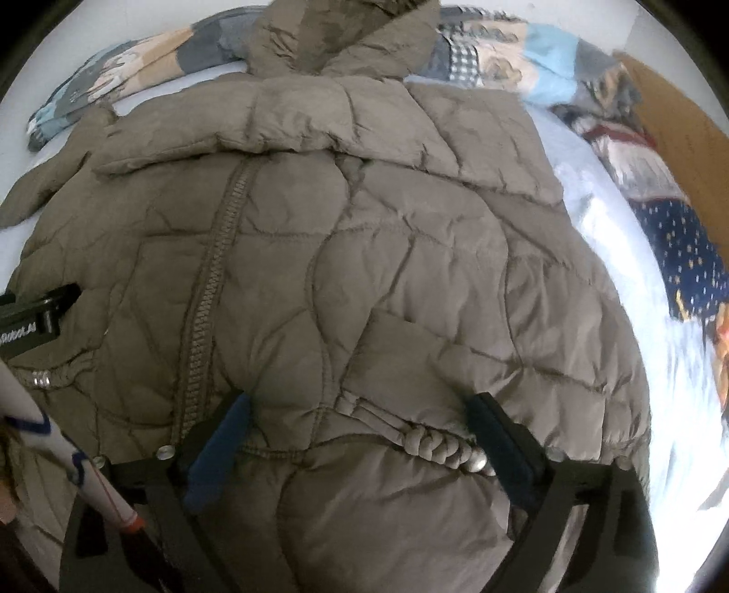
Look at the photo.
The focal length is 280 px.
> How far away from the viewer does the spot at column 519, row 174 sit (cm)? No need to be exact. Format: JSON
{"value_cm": 17}
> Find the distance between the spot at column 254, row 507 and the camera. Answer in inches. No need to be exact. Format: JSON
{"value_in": 3}
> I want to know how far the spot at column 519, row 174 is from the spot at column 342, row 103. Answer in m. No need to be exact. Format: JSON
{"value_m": 0.15}
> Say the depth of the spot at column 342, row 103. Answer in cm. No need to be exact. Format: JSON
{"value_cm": 17}
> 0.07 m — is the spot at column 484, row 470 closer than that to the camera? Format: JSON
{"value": false}
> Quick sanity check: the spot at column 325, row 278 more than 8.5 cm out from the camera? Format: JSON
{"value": true}
